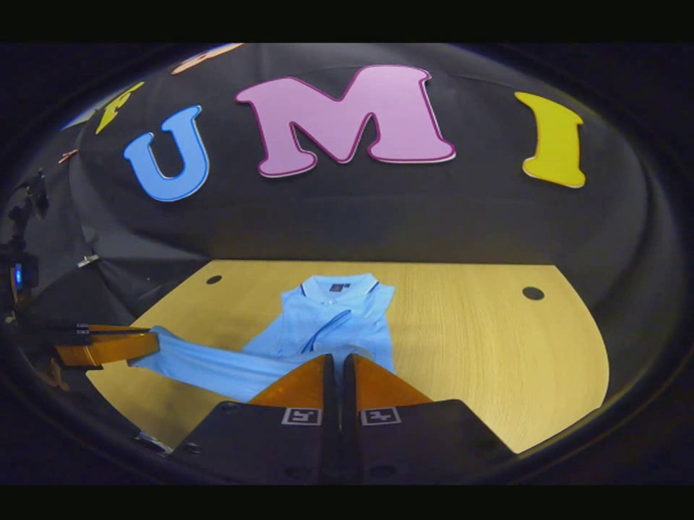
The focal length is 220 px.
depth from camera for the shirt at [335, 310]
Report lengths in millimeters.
Roughly 461 millimeters.
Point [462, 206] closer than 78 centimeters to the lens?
Yes.
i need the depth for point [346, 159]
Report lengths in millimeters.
376 millimeters, roughly.
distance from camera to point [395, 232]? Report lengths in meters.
I'd estimate 0.519 meters.
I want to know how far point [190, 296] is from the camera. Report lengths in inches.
Close to 22.3 inches.
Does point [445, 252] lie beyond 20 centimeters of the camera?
Yes.
